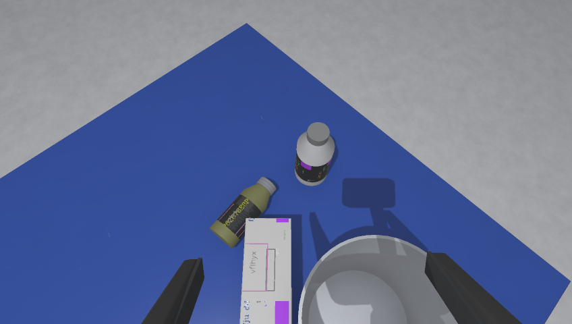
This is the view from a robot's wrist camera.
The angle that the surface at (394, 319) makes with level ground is 0°.
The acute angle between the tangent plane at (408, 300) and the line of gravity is 9°.
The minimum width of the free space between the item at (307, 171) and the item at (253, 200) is 4 centimetres.
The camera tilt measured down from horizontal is 64°.
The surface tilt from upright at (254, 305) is 90°.
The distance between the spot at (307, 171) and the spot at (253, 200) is 9 centimetres.
